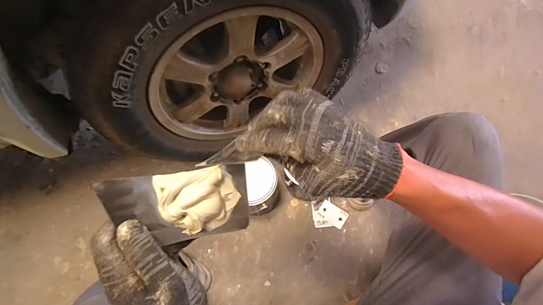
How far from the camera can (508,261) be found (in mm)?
302

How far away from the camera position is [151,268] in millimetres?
237

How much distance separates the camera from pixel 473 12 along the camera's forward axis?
3.921 feet

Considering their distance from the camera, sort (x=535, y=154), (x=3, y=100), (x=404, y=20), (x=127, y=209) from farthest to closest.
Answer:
(x=404, y=20), (x=535, y=154), (x=3, y=100), (x=127, y=209)

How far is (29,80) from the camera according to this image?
60.9 cm

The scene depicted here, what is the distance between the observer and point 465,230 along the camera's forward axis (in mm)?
288

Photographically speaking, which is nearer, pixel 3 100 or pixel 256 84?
pixel 3 100

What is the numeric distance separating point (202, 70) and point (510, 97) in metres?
1.074

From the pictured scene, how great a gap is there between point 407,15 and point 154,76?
3.576 feet

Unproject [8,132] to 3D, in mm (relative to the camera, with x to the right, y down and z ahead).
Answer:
(-484, -37, 530)

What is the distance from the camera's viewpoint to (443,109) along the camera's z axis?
102.3 cm

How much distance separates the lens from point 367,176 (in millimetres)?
262

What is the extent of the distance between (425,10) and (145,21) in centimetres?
119.9

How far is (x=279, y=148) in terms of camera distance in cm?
26.5

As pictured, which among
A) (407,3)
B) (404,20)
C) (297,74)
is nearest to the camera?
(407,3)

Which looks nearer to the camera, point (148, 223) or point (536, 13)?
point (148, 223)

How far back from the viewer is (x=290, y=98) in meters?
0.283

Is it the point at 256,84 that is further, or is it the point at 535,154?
the point at 535,154

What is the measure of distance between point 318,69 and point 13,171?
1.057 m

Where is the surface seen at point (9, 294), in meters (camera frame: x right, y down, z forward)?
(-0.738, 0.400, 0.811)

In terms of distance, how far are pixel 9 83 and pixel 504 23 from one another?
154.8 centimetres

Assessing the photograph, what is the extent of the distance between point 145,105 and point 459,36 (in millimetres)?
1194

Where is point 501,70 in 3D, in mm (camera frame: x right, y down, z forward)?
(846, -300, 1060)
